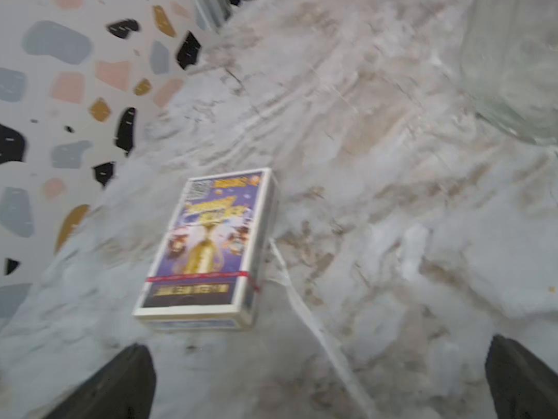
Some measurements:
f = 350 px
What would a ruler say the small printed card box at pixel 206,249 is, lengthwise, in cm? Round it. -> 9 centimeters
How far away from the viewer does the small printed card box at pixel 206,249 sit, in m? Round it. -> 0.20 meters
